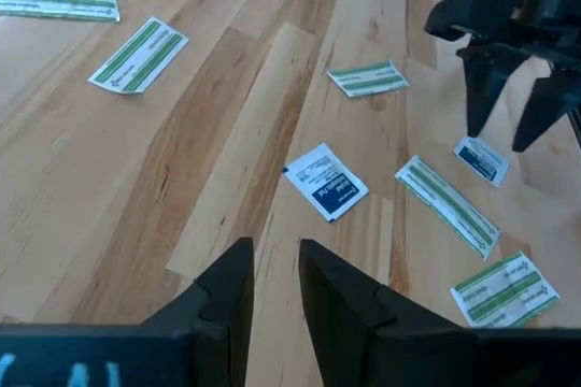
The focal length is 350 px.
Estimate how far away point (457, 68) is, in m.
0.401
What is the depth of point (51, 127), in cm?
21.0
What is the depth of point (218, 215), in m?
0.212
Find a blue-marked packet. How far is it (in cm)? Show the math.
Pixel: (319, 175)
Endpoints: (301, 156), (350, 207)
Apparent span = sqrt((350 - 301)**2 + (207 - 156)**2) = 71 px
Real span ~ 5.1 cm
Distance from the camera = focal length * real span / apparent span = 350 * 5.1 / 71 = 25.1 cm
